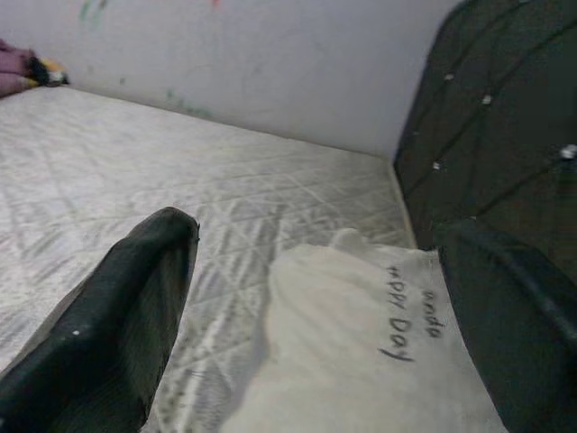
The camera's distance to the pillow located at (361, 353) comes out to 0.385 m.
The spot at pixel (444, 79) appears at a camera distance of 0.958 m.
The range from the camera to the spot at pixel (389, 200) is 1.058 m.
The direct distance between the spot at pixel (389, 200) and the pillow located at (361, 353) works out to 0.729 m.
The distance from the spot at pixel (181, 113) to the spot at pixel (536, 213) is 1.228 m.
